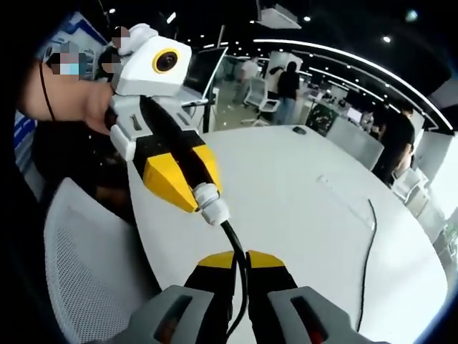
[request] teleop here, will the gland fit between the pads at 0.7 cm open?
[reply] no
[request] Give the true size of the gland along its longest axis. Use centimetres. No need to be exact.
[reply] 3
